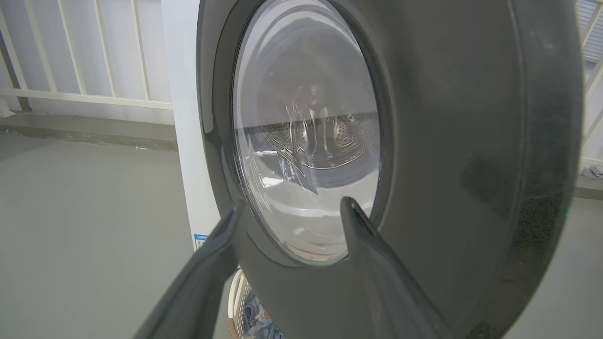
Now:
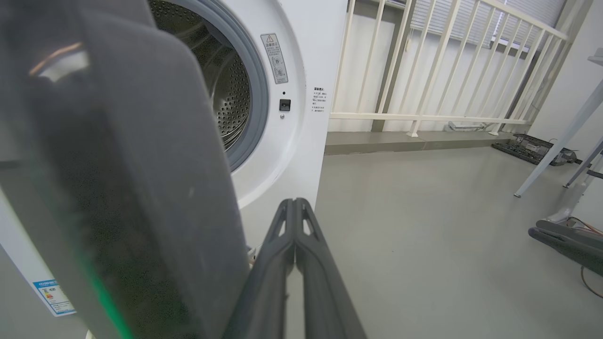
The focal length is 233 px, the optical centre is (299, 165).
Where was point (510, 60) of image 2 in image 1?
out of view
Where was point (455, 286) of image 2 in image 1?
out of view
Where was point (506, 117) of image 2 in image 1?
out of view
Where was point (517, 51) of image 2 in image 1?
out of view
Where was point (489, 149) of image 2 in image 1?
out of view
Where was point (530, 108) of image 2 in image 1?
out of view
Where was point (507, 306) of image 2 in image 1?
out of view
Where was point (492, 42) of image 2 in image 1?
out of view
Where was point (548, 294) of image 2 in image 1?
out of view
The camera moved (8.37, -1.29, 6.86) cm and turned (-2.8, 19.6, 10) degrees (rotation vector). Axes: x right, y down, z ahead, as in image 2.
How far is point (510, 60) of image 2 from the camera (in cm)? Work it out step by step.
Match in image 1: out of view, so can't triangulate
Estimated depth ≈ 156.1 cm
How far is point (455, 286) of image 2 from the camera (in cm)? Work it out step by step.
Match in image 1: out of view, so can't triangulate
Estimated depth ≈ 63.4 cm
